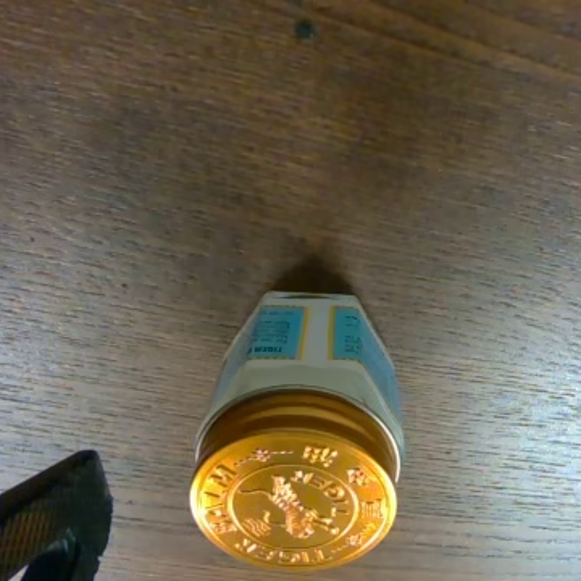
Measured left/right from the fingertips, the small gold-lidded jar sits 1 centimeter left.
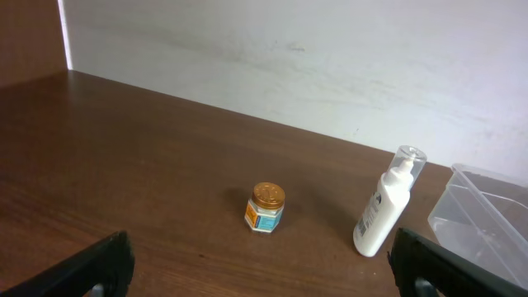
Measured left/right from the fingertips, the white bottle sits 13 centimeters right.
